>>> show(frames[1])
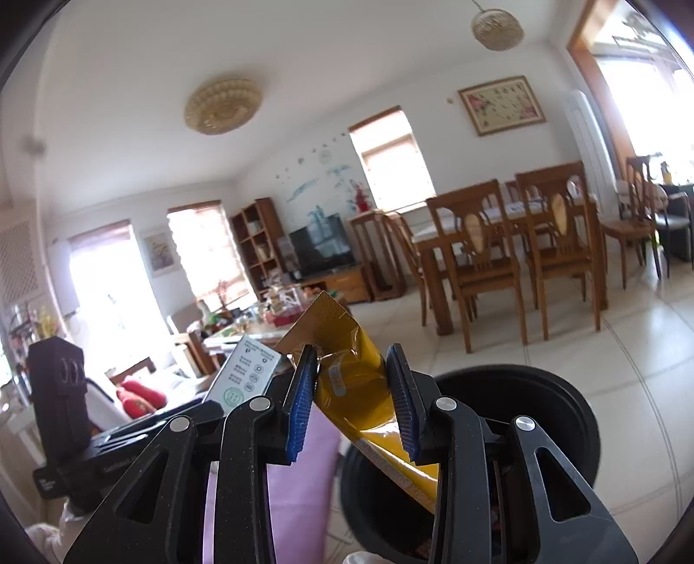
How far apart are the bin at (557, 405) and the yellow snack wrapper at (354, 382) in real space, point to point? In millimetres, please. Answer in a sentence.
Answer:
It's about 274 millimetres.
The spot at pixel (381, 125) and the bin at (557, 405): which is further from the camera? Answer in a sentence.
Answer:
The farther one is the spot at pixel (381, 125).
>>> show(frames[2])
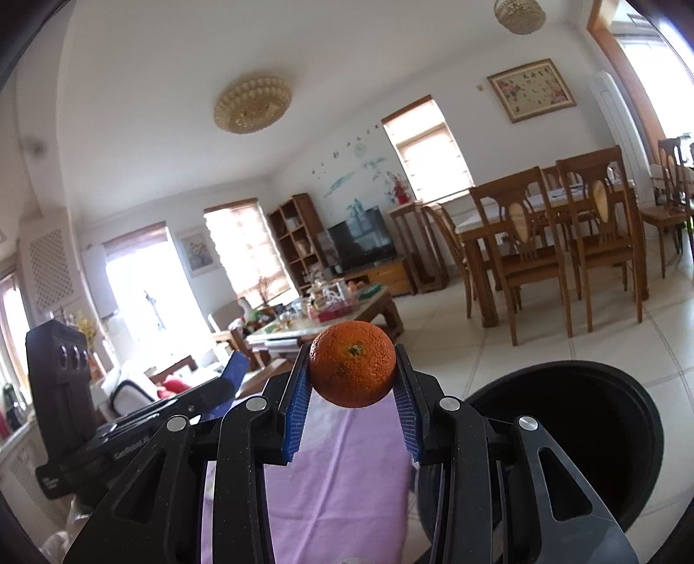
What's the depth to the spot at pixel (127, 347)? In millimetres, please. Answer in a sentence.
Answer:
It's roughly 2566 millimetres from the lens.
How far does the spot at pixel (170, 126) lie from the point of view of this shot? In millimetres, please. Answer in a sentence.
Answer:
The depth is 1933 millimetres.
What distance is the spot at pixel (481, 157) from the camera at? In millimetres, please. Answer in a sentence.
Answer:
The spot at pixel (481, 157) sits about 2804 millimetres away.
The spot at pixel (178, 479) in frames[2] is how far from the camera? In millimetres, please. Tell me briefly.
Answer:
Looks like 46 millimetres.
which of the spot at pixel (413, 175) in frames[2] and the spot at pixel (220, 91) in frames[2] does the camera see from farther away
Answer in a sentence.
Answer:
The spot at pixel (413, 175) in frames[2] is deeper.
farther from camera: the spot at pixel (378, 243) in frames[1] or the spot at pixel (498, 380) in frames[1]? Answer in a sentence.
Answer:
That would be the spot at pixel (378, 243) in frames[1].
